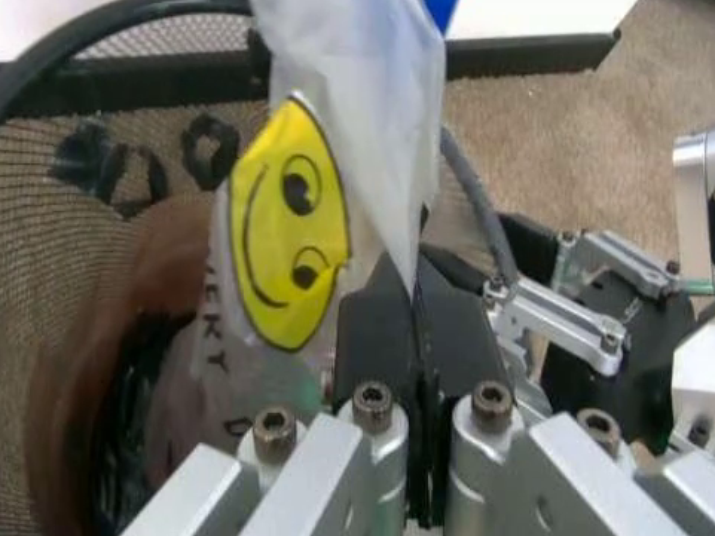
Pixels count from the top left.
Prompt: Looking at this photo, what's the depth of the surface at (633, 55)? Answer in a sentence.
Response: Measured from the camera, the surface at (633, 55) is 75.9 centimeters away.

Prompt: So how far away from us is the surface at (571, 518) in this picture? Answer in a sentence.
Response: From the lens, the surface at (571, 518) is about 6.9 centimeters away.

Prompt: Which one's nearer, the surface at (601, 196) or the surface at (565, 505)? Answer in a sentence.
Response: The surface at (601, 196) and the surface at (565, 505) differ in depth, and the closer of them is the surface at (565, 505).

